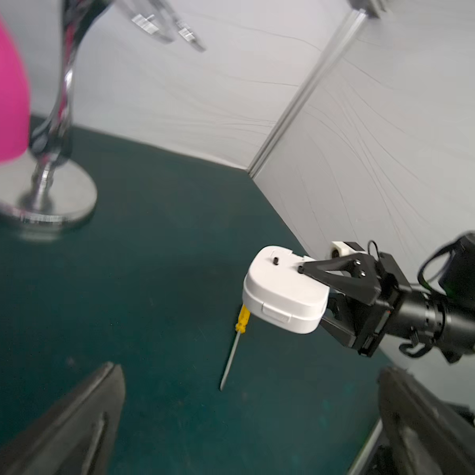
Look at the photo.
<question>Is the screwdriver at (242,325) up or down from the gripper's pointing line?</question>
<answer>down</answer>
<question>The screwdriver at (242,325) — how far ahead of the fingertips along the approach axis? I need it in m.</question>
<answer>0.260 m</answer>
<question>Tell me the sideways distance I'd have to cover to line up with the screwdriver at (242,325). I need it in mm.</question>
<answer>14 mm to the left</answer>
